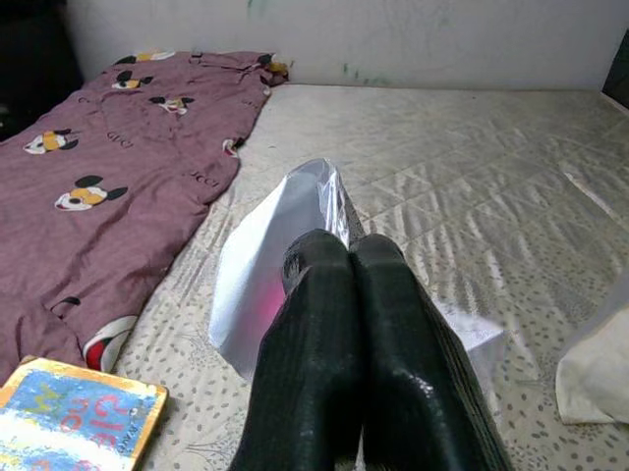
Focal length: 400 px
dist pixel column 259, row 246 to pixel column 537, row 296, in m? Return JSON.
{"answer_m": 0.602}
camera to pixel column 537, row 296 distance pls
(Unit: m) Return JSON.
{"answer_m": 0.598}
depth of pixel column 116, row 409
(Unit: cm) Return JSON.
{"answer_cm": 44.3}
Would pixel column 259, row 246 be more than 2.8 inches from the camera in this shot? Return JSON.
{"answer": true}
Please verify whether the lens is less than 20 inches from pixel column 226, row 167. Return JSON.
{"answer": false}
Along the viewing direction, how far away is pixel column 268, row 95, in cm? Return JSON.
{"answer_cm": 127.4}
